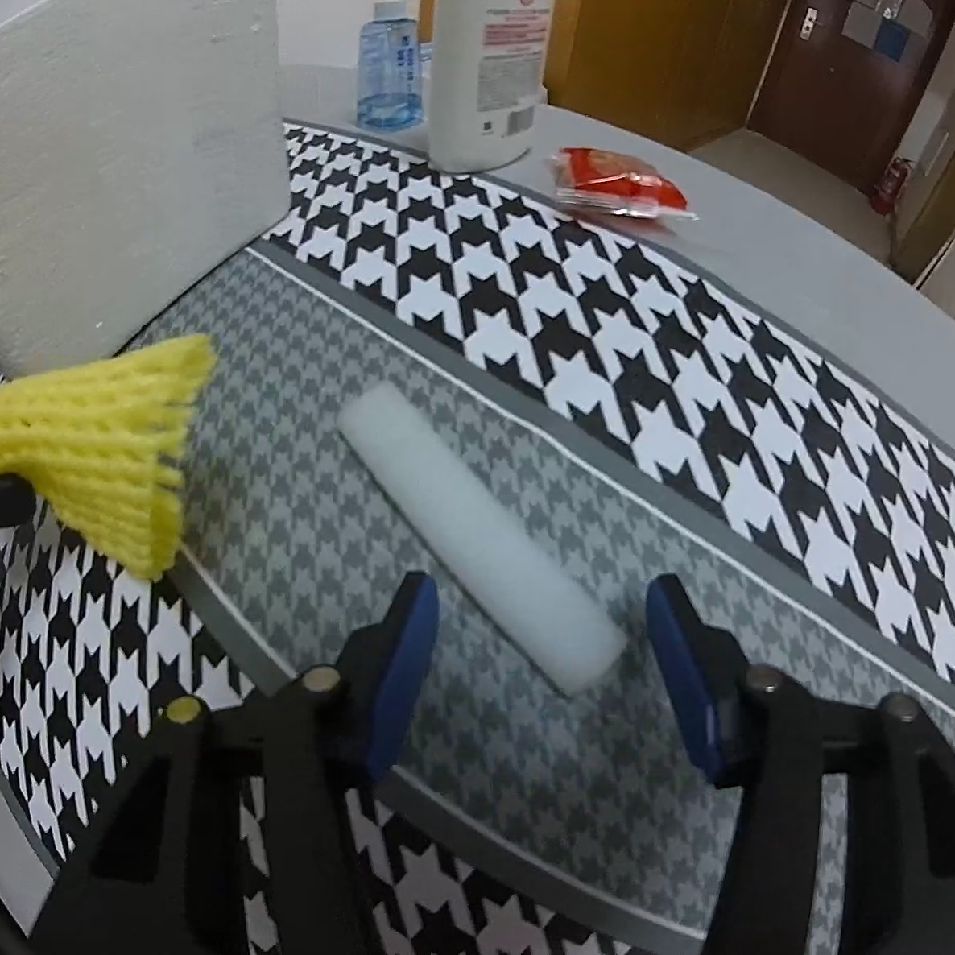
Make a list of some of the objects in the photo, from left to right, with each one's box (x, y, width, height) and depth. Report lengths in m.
1. white foam stick: [338, 382, 288, 315]; 0.125 m
2. red plastic packet: [553, 147, 144, 72]; 0.219 m
3. red fire extinguisher: [870, 158, 43, 58]; 2.292 m

